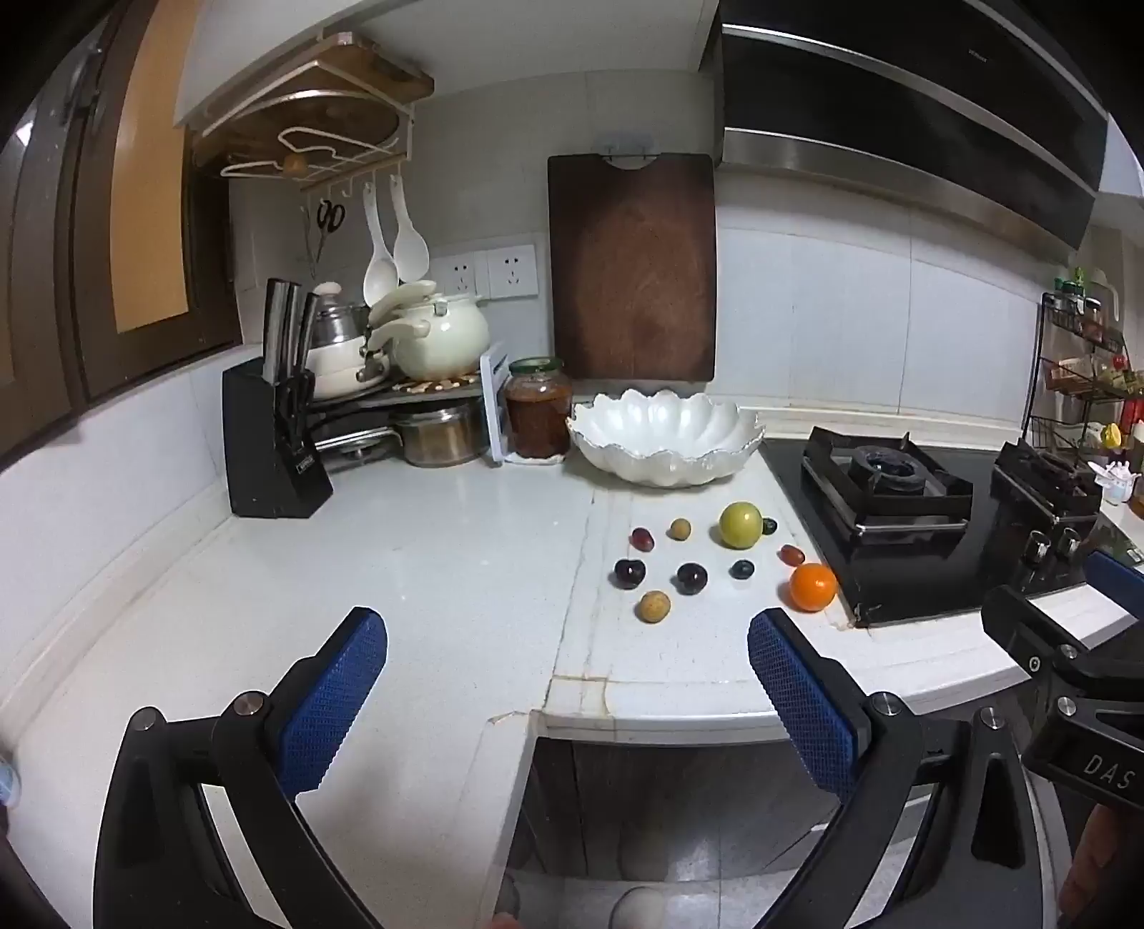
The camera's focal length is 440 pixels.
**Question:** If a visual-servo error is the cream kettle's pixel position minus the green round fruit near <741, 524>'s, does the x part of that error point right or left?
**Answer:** Left.

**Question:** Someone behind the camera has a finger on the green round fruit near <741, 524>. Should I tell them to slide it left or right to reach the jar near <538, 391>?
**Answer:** Left.

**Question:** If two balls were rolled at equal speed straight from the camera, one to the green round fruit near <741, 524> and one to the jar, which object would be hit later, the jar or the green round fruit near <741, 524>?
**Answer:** The jar.

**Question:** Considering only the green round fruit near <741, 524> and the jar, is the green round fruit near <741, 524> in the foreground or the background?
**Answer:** The foreground.

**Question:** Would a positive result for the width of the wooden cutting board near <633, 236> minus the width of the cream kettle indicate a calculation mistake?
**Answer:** No.

